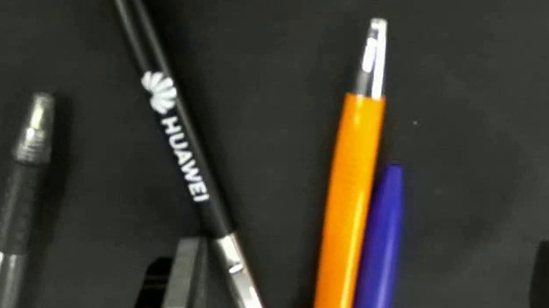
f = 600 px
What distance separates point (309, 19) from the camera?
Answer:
138mm
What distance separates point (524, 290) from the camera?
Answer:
178mm
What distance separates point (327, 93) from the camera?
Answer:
146mm
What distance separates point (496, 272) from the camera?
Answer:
174mm
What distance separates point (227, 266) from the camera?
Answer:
157mm
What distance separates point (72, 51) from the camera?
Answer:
134mm
